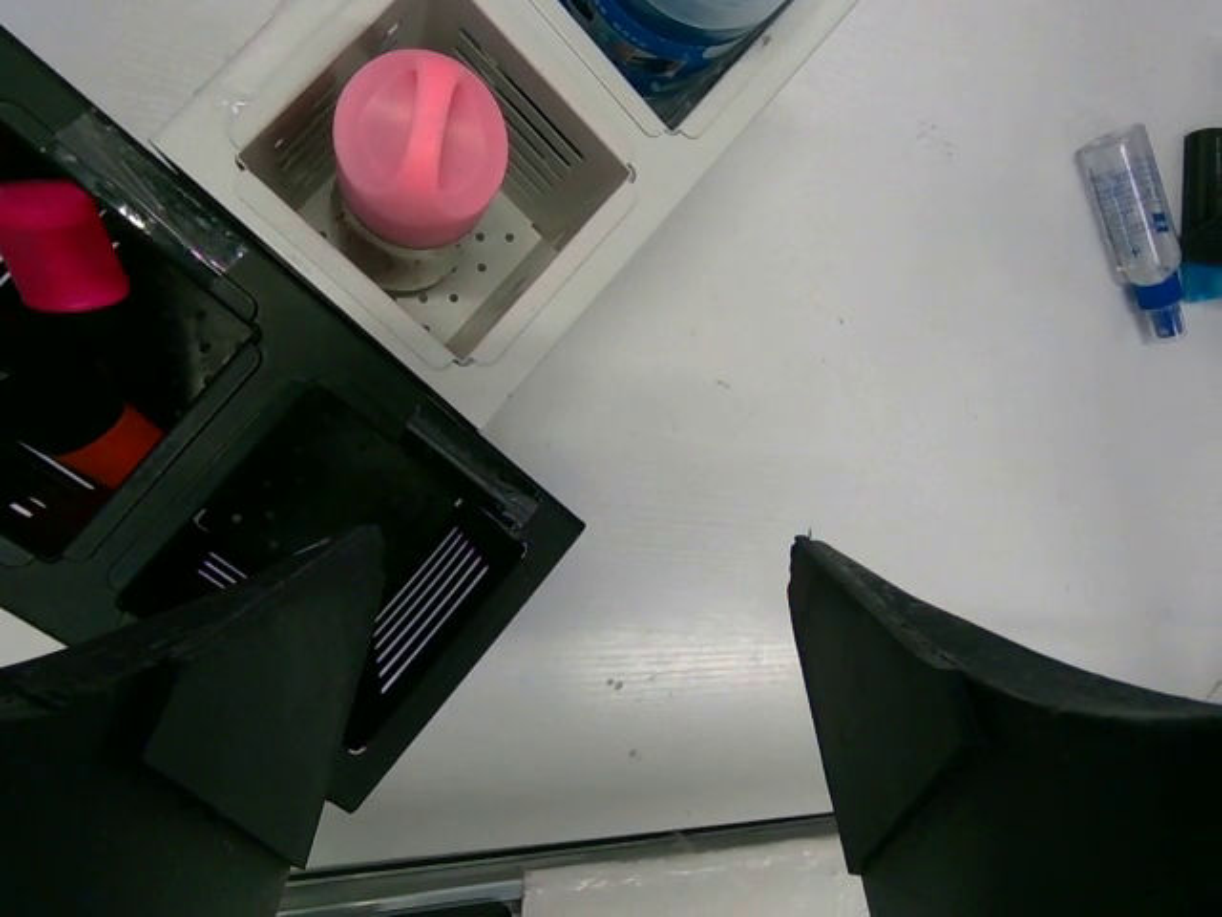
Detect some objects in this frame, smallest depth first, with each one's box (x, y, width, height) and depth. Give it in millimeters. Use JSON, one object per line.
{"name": "pink bottle", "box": [332, 50, 178, 242], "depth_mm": 171}
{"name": "pink bottle", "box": [0, 180, 130, 133], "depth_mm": 201}
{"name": "blue container", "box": [565, 0, 189, 99], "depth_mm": 214}
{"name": "white plastic basket", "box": [155, 0, 700, 424], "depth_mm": 227}
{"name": "black plastic basket", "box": [0, 31, 582, 777], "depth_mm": 252}
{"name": "clear bottle with blue cap", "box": [1077, 124, 107, 216], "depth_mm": 447}

